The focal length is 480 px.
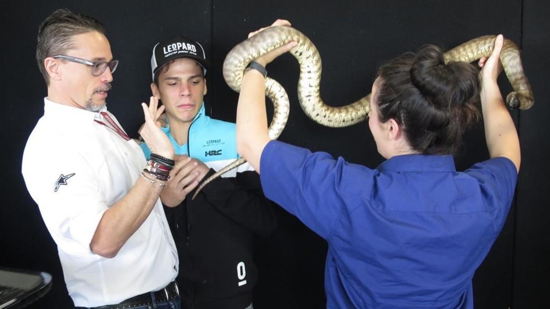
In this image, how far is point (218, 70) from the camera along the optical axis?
2359 mm

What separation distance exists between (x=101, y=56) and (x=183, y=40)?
471 mm

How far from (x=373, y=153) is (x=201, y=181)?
1081mm

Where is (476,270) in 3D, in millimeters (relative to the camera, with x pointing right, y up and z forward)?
(1058, -608, 2537)

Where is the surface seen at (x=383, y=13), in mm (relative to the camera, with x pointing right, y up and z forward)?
(526, 679, 2338)

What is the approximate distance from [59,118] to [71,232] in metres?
0.36

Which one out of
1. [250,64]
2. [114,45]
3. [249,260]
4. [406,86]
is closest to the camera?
[406,86]

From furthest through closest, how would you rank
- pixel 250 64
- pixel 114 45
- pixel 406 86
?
pixel 114 45 → pixel 250 64 → pixel 406 86

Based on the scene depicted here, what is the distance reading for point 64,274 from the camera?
1.53m

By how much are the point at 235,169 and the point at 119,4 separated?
0.94 meters

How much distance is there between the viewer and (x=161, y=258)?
1.56m

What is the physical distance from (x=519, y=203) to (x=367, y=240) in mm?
1593

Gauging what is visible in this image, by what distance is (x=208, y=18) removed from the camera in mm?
2297

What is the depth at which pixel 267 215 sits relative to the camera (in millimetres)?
1830

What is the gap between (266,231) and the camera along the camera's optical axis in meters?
1.84

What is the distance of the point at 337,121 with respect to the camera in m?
2.04

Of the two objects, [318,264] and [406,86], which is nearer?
[406,86]

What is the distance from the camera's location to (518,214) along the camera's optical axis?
2486mm

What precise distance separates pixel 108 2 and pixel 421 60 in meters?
1.52

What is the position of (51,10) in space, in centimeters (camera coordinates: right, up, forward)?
(-99, 64, 213)

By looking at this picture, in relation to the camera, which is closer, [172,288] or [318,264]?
[172,288]

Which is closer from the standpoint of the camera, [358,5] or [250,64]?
[250,64]

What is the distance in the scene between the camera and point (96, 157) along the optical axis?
1.46 m
